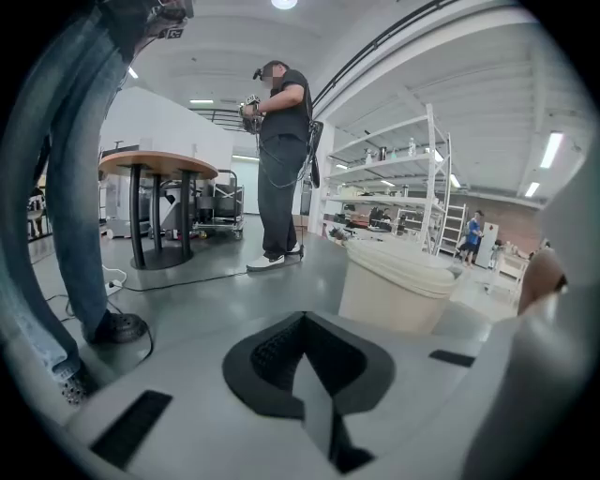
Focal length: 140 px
> Which one is more in the foreground, the surface at <322, 217> or the grey floor @ <197, 301>?
A: the grey floor @ <197, 301>
B: the surface at <322, 217>
A
> For my depth test, please say which of the surface at <429, 277> and the surface at <290, 119> is the farther object.
A: the surface at <290, 119>
B: the surface at <429, 277>
A
> Could you estimate how far the surface at <262, 199> is from the camera?
A: 0.9m
B: 0.5m
C: 3.0m
D: 1.7m
A
